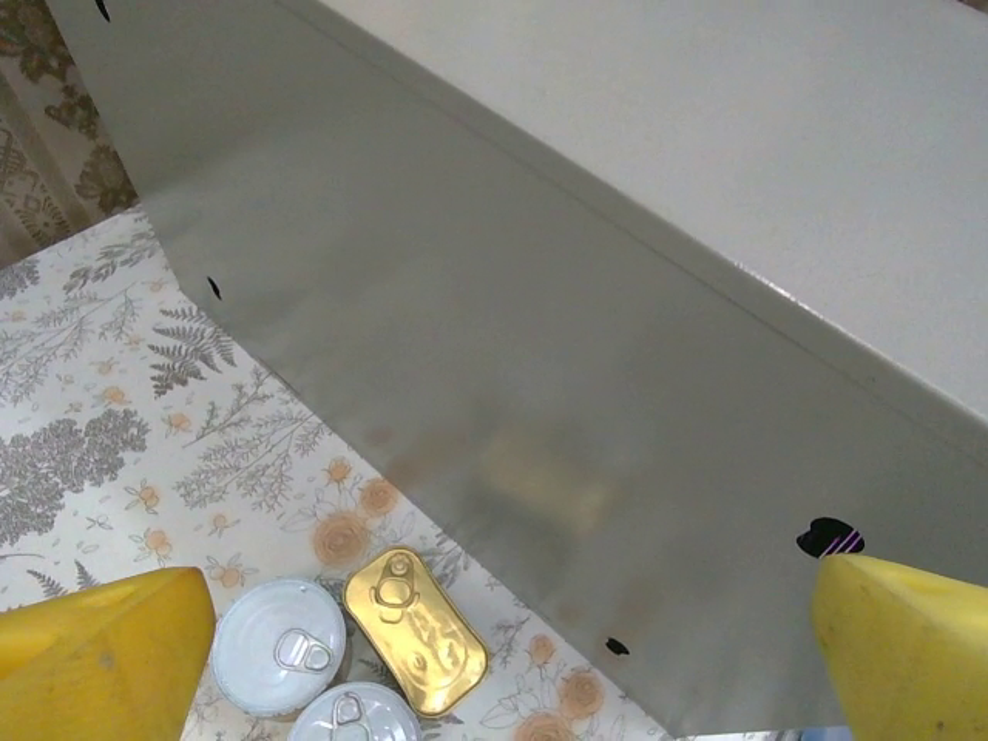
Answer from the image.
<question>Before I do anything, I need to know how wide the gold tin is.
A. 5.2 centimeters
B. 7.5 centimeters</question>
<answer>A. 5.2 centimeters</answer>
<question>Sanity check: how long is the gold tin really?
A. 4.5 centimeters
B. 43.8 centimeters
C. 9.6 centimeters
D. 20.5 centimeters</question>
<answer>C. 9.6 centimeters</answer>
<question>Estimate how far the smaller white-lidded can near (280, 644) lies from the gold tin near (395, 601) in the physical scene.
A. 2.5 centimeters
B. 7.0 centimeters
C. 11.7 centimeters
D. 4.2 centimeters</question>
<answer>B. 7.0 centimeters</answer>
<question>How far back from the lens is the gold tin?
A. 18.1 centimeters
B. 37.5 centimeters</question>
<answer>B. 37.5 centimeters</answer>
